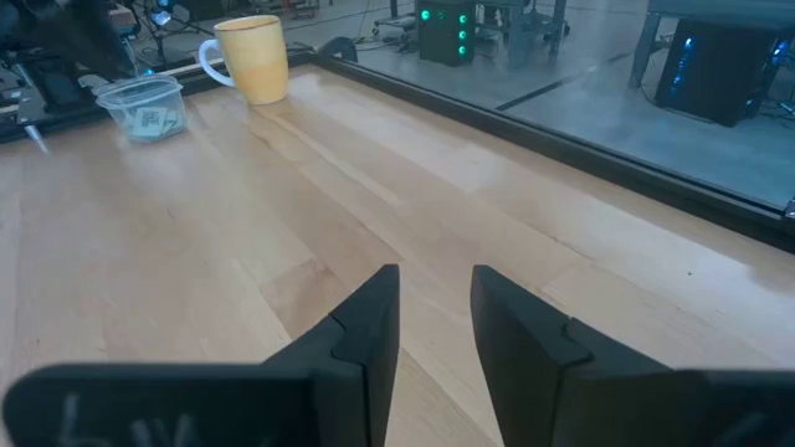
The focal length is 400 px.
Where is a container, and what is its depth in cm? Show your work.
Location: (142, 99)
Endpoints: (135, 78), (148, 141)
Size in the image = sqrt((148 - 135)^2 + (141 - 78)^2) = 64 px
True size ≈ 7.9 cm
Depth = focal length * true size / size in the image = 400 * 7.9 / 64 = 49.4 cm
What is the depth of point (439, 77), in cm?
322.4
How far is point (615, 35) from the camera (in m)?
3.339
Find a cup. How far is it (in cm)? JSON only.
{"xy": [250, 37], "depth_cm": 51.0}
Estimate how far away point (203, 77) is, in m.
0.645
